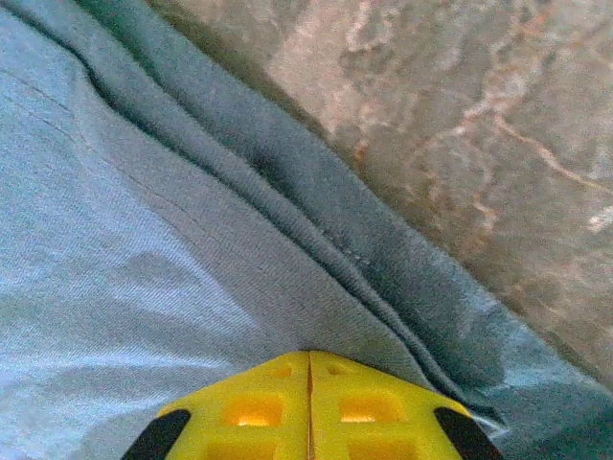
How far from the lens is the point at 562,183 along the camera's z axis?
57 millimetres

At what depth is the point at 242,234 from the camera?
0.248 feet

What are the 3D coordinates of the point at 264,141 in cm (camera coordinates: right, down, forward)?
(-0.8, -1.6, 6.9)

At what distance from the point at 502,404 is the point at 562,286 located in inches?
1.17

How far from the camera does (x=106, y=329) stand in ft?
0.330

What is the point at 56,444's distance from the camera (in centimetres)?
14.1

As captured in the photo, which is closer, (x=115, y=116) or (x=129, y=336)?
(x=115, y=116)

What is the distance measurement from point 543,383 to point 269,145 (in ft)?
0.231

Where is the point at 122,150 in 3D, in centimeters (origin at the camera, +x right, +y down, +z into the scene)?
(-3.8, -1.5, 7.5)

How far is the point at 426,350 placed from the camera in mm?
75

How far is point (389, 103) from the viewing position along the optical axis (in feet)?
0.196

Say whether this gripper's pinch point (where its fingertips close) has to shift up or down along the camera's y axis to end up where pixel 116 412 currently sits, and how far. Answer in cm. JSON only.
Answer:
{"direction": "down", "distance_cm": 2.5}

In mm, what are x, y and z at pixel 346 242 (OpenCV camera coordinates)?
(7, 3, 73)

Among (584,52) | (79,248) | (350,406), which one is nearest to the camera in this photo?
(584,52)

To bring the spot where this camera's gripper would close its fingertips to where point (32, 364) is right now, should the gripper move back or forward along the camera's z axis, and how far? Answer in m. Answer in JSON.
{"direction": "forward", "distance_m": 0.025}

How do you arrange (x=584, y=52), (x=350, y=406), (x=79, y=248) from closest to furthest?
(x=584, y=52) → (x=350, y=406) → (x=79, y=248)

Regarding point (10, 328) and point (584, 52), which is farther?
point (10, 328)

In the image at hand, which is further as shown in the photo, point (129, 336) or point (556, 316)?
point (129, 336)

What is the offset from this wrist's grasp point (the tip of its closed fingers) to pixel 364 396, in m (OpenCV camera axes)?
(0.010, -0.003, -0.022)

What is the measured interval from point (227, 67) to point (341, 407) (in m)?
0.063

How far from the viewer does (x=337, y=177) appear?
0.067m

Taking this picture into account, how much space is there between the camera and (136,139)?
73 mm

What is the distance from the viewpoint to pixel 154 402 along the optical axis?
0.112 meters

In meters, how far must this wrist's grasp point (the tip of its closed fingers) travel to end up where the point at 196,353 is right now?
0.030
